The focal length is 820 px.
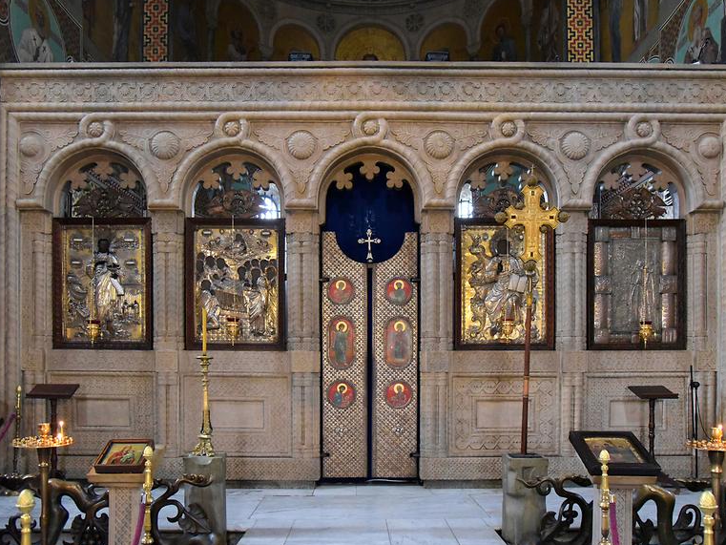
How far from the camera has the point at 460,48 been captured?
1496cm

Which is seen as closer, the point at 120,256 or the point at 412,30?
the point at 120,256

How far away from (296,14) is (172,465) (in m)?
9.18

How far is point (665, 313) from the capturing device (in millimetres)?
9284

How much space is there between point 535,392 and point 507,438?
0.60m

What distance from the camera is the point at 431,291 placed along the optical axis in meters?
9.09

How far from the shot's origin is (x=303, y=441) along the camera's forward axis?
9.06 metres

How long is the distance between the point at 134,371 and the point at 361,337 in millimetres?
2541

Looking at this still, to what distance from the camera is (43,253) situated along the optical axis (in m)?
9.24

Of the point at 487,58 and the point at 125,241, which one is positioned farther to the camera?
the point at 487,58

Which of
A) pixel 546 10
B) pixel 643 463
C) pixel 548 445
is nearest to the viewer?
pixel 643 463

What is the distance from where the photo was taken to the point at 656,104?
9096 millimetres

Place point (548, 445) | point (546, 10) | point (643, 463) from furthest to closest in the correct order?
point (546, 10)
point (548, 445)
point (643, 463)

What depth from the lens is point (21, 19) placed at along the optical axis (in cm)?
967

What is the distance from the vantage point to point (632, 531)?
225 inches

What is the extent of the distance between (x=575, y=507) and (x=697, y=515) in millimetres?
1601

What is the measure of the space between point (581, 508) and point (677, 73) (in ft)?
16.8

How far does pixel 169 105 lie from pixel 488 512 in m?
5.44

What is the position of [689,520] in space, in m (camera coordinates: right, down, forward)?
(2.62, 1.99, 6.57)

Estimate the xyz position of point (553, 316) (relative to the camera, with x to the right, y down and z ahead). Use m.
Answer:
(2.14, 0.49, 9.20)

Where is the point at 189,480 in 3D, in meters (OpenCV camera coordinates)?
(-1.33, 1.59, 6.33)

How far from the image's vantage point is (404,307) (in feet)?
30.8
